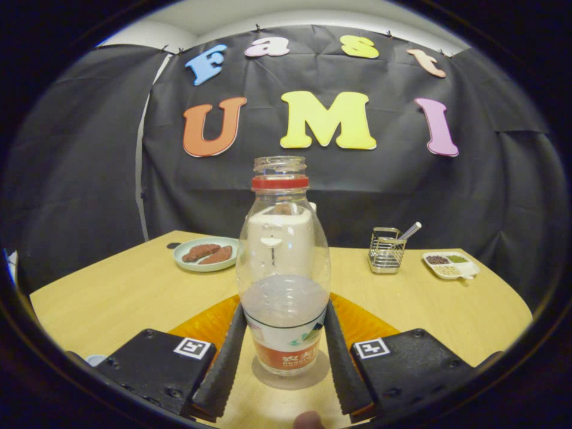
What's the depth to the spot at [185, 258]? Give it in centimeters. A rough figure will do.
I'd estimate 46 cm.
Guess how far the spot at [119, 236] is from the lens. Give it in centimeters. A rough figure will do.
Its depth is about 74 cm.
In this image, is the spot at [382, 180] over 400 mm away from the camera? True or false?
true
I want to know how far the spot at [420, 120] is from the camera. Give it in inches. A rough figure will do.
20 in from the camera.
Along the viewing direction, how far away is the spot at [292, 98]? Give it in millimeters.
Its depth is about 636 mm.
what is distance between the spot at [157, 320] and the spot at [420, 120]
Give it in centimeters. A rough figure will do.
Approximately 100 cm.
